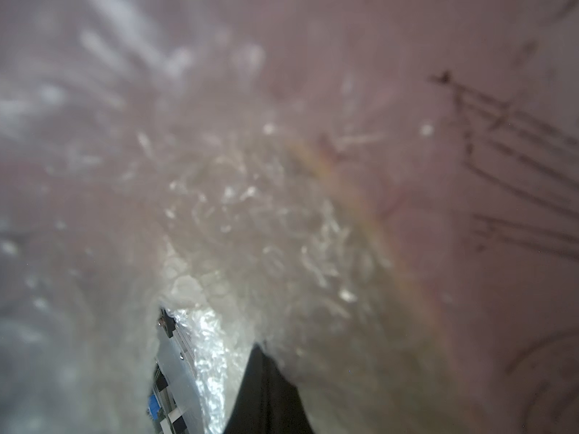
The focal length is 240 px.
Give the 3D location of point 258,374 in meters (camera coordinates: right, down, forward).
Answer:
(-0.010, 0.045, 0.074)

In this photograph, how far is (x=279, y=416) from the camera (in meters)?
0.062

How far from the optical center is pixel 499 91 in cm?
4.0

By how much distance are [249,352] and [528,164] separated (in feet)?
0.284

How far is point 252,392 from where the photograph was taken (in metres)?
0.068

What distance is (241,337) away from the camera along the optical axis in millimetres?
89

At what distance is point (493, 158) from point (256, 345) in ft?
0.267

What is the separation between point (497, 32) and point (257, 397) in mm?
85

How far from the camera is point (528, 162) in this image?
41 millimetres

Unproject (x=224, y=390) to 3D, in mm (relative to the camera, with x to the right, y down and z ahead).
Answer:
(-28, 67, 100)

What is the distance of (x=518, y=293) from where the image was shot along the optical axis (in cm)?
4.7

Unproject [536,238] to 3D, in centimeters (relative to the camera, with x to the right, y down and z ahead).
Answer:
(3.9, 0.3, 4.3)

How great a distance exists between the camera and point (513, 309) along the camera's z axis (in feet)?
0.159

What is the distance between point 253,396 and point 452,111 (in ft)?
0.251

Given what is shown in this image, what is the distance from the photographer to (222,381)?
0.100 m

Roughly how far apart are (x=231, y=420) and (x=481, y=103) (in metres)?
0.080

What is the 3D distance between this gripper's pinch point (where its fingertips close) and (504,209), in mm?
84

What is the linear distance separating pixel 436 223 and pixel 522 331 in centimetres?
2.2

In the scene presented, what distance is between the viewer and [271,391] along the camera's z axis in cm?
6.9

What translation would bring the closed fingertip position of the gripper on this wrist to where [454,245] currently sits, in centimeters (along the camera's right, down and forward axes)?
(4.1, -4.4, -4.4)
